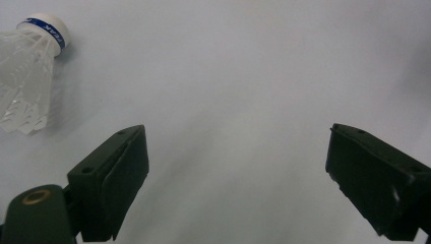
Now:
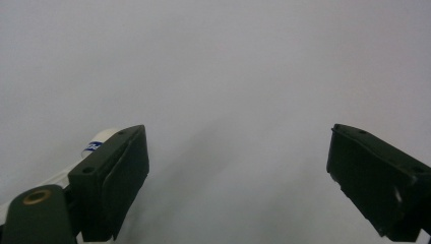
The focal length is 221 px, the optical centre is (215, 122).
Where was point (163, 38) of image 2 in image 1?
out of view
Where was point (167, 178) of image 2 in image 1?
[100, 59]
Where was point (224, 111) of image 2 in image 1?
[147, 10]
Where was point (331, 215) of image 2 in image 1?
[237, 80]
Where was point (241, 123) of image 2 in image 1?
[163, 19]
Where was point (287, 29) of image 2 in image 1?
out of view
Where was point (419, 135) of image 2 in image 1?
[311, 26]
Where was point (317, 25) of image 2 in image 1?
out of view
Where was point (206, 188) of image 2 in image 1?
[135, 65]
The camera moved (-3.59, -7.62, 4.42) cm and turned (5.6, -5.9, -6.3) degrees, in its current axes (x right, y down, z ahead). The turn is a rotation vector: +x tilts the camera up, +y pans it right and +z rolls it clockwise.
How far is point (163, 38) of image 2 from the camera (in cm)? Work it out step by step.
Match in image 1: out of view, so can't triangulate
Depth ≈ 18.3 cm
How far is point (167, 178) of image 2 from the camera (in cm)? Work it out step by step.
Match in image 1: (100, 59)
Lens distortion: small
Corrected for the turn = (100, 59) rotated by (-5.6, 5.9, 6.3) degrees = (136, 74)
Disparity in y = 74 − 178 = -104 px
Pixels from centre = 74 − 122 = -48 px
Depth = (focal length × move down − pixels from centre × move ahead) ÷ disparity = (221 × (-7.62) − (-48) × 4.42) ÷ (-104) = (-1684.02 − (-212.16)) ÷ (-104) = -1471.86 ÷ (-104) = 14.2 cm
